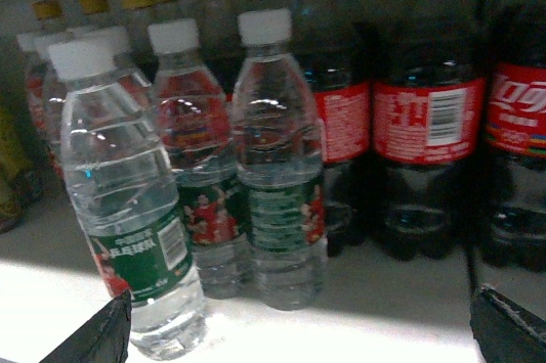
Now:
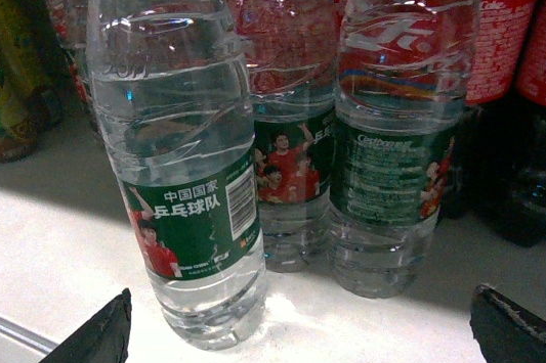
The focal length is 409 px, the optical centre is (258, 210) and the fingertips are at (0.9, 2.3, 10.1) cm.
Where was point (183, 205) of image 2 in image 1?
[129, 247]
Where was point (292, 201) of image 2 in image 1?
[218, 241]
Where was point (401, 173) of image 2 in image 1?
[283, 213]
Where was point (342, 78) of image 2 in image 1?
[236, 153]
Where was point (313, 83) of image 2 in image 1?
[219, 157]
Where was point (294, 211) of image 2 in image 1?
[221, 248]
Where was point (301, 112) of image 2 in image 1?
[214, 178]
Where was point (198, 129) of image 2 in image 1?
[135, 196]
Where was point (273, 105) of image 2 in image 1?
[192, 175]
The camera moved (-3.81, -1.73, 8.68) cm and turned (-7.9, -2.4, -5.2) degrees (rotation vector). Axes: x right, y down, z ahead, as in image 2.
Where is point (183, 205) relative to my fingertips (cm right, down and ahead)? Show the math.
Match in image 1: (129, 247)
Lens distortion: small
Corrected for the turn = (129, 247) rotated by (7.9, 2.4, 5.2) degrees = (147, 180)
Disparity in x = 147 - 183 = -36 px
Pixels from centre = 147 - 258 = -111 px
Depth = (focal length * move right - pixels from centre * move ahead) / disparity = (409 * (-3.81) - (-111) * 8.68) / (-36) = (-1558.29 - (-963.48)) / (-36) = -594.81 / (-36) = 16.5 cm
Right of the camera = (x - centre x) * depth / focal length = (183 - 258) * 16.5 / 409 = -3.0 cm
Down from the camera = (y - centre y) * depth / focal length = (205 - 210) * 16.5 / 409 = -0.2 cm
Offset = (right, down, depth) - fingertips = (-3.0, -0.2, 16.5) - (0.9, 2.3, 10.1) = (-3.9, -2.5, 6.4) cm
Between the fingers? no
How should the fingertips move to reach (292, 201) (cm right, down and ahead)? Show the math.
Match in image 1: (218, 241)
Lens distortion: small
Corrected for the turn = (218, 241) rotated by (7.9, 2.4, 5.2) degrees = (235, 182)
Disparity in x = 235 - 292 = -57 px
Pixels from centre = 235 - 258 = -23 px
Depth = (focal length * move right - pixels from centre * move ahead) / disparity = (409 * (-3.81) - (-23) * 8.68) / (-57) = (-1558.29 - (-199.64)) / (-57) = -1358.65 / (-57) = 23.8 cm
Right of the camera = (x - centre x) * depth / focal length = (292 - 258) * 23.8 / 409 = 2.0 cm
Down from the camera = (y - centre y) * depth / focal length = (201 - 210) * 23.8 / 409 = -0.5 cm
Offset = (right, down, depth) - fingertips = (2.0, -0.5, 23.8) - (0.9, 2.3, 10.1) = (1.1, -2.8, 13.7) cm
Between the fingers? no
